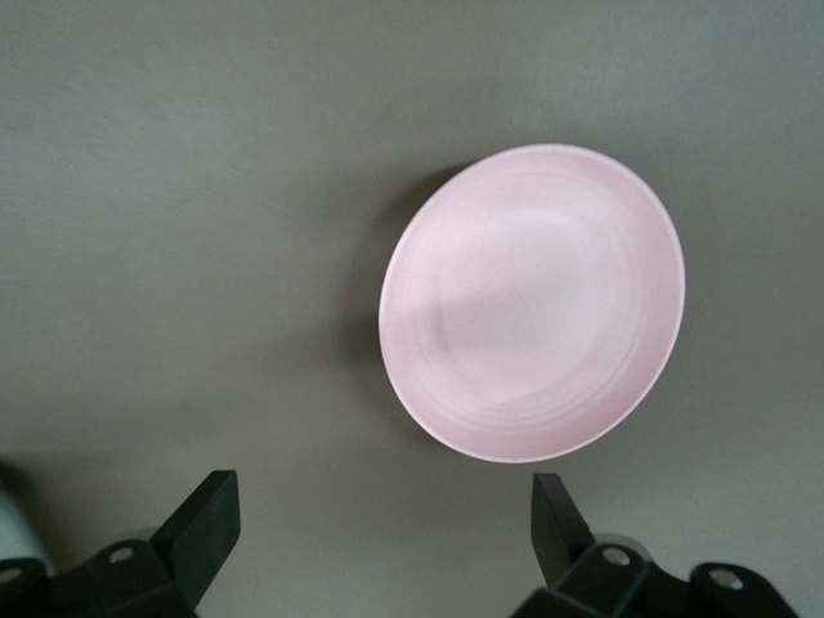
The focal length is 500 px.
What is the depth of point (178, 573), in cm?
11.5
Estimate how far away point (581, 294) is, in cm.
33.4
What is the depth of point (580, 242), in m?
0.324
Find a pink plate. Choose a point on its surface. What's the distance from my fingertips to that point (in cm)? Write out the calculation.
Where the fingertips would meet: at (384, 503), depth ≈ 16.4 cm
Pink plate: at (531, 303), depth ≈ 32.9 cm
Ahead = object depth − fingertip depth = 32.9 − 16.4 = 16.5 cm
Right of the fingertips ≈ 8.6 cm
Down from the fingertips ≈ -7.0 cm
Distance = √(ahead² + right² + down²) = √(16.5² + 8.6² + (-7.0)²) = 19.9 cm
